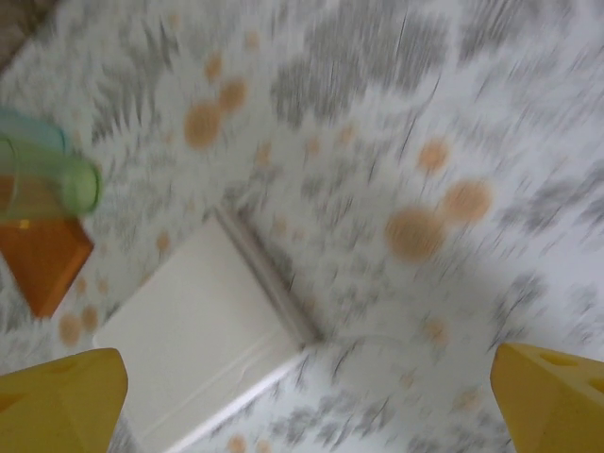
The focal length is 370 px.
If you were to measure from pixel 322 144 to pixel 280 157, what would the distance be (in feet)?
0.125

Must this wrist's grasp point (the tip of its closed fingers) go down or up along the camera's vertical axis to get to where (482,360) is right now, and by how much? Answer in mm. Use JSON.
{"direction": "down", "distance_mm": 50}

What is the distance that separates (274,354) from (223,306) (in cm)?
5.6

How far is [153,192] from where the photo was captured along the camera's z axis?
37.3 centimetres

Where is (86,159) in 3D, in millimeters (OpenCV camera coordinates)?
(-251, -77, 419)

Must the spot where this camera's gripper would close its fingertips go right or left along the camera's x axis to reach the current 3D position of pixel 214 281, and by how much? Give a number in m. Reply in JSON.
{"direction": "left", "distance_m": 0.074}

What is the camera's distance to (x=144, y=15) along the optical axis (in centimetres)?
38.9

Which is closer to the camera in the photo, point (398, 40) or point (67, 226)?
point (398, 40)

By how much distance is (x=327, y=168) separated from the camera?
288 mm

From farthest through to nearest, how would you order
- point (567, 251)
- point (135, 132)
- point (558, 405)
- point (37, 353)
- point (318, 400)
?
1. point (37, 353)
2. point (135, 132)
3. point (318, 400)
4. point (567, 251)
5. point (558, 405)

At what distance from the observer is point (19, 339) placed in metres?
0.473

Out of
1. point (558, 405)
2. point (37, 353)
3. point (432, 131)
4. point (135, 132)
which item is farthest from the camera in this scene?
point (37, 353)

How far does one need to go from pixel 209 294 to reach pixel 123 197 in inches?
6.87

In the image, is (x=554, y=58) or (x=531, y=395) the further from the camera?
(x=554, y=58)

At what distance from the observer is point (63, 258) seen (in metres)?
0.407

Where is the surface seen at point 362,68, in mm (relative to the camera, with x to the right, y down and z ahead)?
(44, -120, 278)

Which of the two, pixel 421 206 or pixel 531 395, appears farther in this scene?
pixel 421 206

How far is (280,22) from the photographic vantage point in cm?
31.3

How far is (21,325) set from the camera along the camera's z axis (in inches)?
18.58

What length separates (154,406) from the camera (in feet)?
1.059

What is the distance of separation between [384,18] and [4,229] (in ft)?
1.668

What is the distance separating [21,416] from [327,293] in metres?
0.231

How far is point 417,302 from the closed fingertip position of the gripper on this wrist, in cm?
17.9

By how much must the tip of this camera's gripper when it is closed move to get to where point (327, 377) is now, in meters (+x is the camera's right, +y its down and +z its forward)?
(0.017, 0.080, 0.188)

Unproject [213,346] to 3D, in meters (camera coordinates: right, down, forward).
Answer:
(-0.073, 0.097, 0.294)

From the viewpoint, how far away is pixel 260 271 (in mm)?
290

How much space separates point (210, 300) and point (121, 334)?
11.5cm
